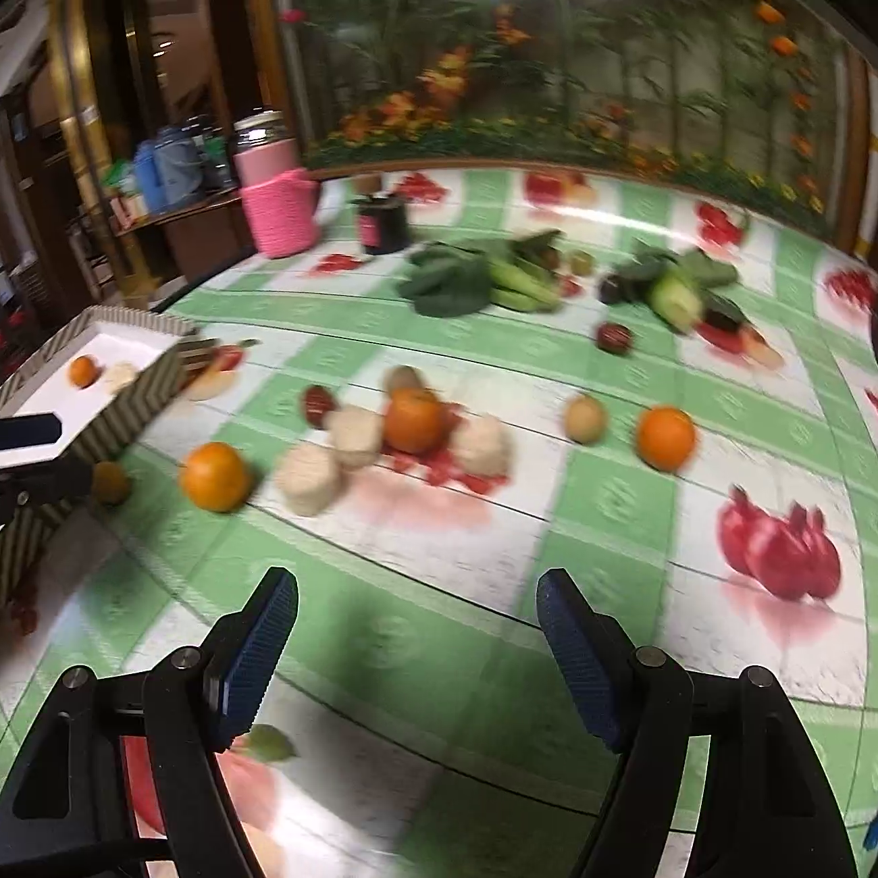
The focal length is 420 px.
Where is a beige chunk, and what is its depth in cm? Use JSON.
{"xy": [308, 477], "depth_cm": 17.9}
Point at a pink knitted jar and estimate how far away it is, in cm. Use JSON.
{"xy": [277, 209], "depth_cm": 39.1}
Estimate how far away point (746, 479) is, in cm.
17.0
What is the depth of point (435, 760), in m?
0.113
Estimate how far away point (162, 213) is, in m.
1.234
